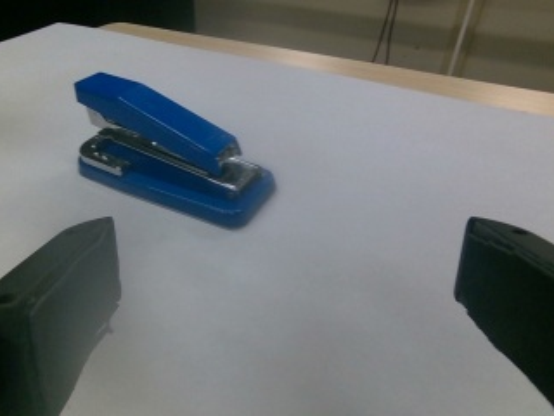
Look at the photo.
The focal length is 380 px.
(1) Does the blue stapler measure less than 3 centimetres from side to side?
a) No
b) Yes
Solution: a
